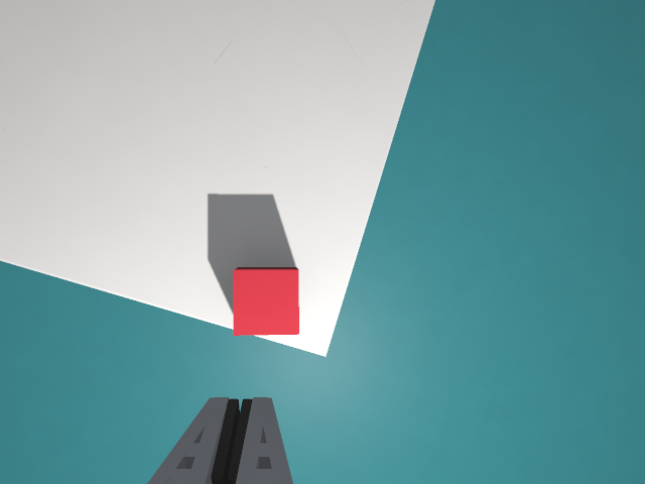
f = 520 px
**In three-dimensional space, how far apart are the point at (63, 446) and the point at (466, 31)? Tell me briefly.**
The distance separating the point at (63, 446) and the point at (466, 31) is roughly 4.7 feet.

**Quick check: how far is the point at (456, 376) from the cube at (266, 300)? Tell me briefly.**
The real-world distance between the point at (456, 376) and the cube at (266, 300) is approximately 3.5 feet.

**Is distance camera to the cube at (266, 300) smaller than 0.55 feet? Write 1 for yes and 0 for no.**
0

**Distance between the point at (55, 457) and the point at (261, 69) please
Tell me briefly.**
Measured in 3D, the distance from the point at (55, 457) to the point at (261, 69) is 3.9 feet.

**Work out how far the point at (356, 116) is from the camera's viewpoint. Tell me briefly.**
Measured from the camera, the point at (356, 116) is 1.4 feet away.

**Give the 3D distance separating the point at (358, 265) and the point at (356, 116). Tell me briefly.**
The distance from the point at (358, 265) to the point at (356, 116) is 2.9 feet.

**What depth would a depth sensor at the camera report for the point at (261, 69)? Tell me briefly.**
The point at (261, 69) is at a depth of 1.4 feet.

**Compute the depth of the point at (466, 31) in camera coordinates. Tell me briefly.**
The point at (466, 31) is at a depth of 4.4 feet.

